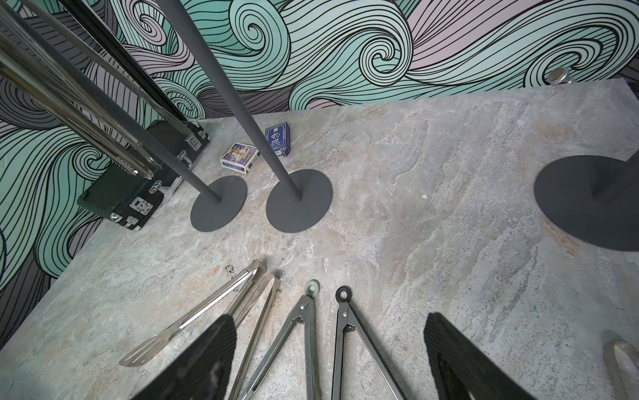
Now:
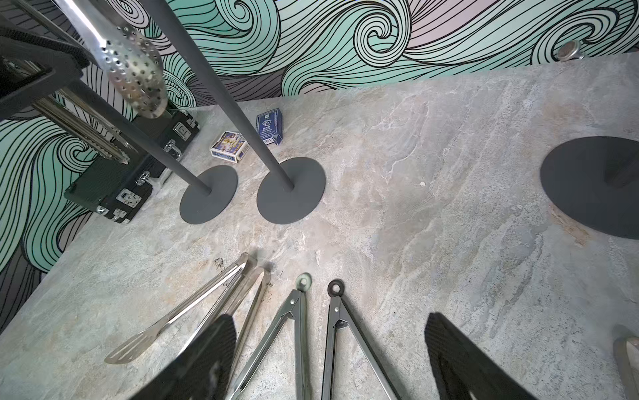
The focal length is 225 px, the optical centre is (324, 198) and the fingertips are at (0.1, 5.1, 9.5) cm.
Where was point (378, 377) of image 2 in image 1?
[385, 379]
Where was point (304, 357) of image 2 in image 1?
[313, 360]
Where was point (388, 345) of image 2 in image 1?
[394, 348]
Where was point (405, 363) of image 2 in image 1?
[410, 366]
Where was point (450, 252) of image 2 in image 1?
[451, 261]
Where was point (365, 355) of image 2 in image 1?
[372, 358]
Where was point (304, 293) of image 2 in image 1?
[312, 298]
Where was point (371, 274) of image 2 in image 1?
[377, 281]
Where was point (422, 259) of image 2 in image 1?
[424, 268]
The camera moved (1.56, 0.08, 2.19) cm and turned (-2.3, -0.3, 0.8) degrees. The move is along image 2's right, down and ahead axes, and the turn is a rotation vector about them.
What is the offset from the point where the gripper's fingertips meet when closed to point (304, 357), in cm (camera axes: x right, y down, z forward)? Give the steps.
Same point in image 1: (313, 360)
Lens distortion: small
With the camera's turn undone = (313, 360) rotated by (2.3, 0.3, -0.8) degrees = (317, 347)
Disparity in x = 317 - 304 = 13 px
Pixels from centre = 317 - 324 = -7 px
Depth = (focal length · move right - pixels from centre · move ahead) / disparity = (225 · 1.56 - (-7) · 2.19) / 13 = (351 - (-15.33)) / 13 = 366.33 / 13 = 28.2 cm
Right of the camera ≈ -2.6 cm
Down from the camera ≈ 18.7 cm
Offset = (right, down, depth) - fingertips = (-2.6, 18.7, 28.2) - (0.1, 5.1, 9.5) = (-2.7, 13.6, 18.7) cm
Between the fingers? no
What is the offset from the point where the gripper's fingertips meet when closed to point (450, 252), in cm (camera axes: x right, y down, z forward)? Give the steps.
Same point in image 1: (451, 261)
Lens distortion: small
With the camera's turn undone = (451, 261) rotated by (2.3, 0.3, -0.8) degrees = (452, 250)
Disparity in x = 452 - 450 = 2 px, too small to triangulate
Depth ≈ 30.1 cm
Right of the camera ≈ 16.8 cm
Down from the camera ≈ 6.8 cm
Offset = (right, down, depth) - fingertips = (16.8, 6.8, 30.1) - (0.1, 5.1, 9.5) = (16.7, 1.7, 20.6) cm
Between the fingers? no
